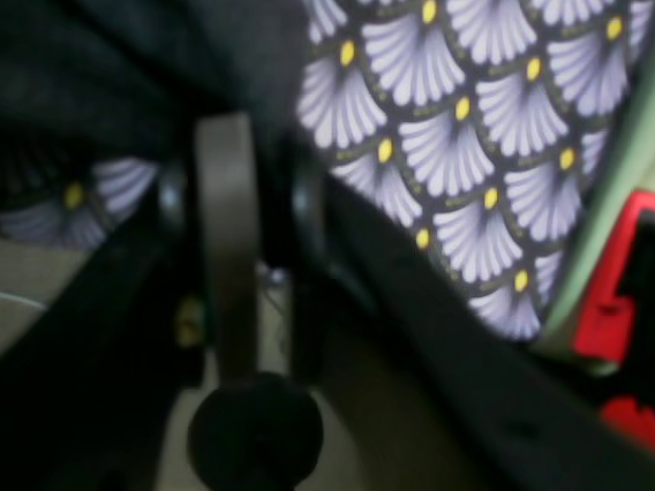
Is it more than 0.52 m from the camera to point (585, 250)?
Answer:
No.
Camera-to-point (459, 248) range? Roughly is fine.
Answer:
I'd say 0.20 m.
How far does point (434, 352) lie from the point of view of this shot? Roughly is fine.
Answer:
That's 0.07 m.
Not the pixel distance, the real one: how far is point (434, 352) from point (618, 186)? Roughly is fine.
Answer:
I'd say 0.16 m.
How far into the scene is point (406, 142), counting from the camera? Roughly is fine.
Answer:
0.18 m.
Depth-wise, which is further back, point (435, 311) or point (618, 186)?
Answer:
Point (618, 186), I'd say.
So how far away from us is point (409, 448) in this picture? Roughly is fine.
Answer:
Close to 0.07 m.
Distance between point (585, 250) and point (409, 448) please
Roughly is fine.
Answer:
Estimated: 0.16 m.
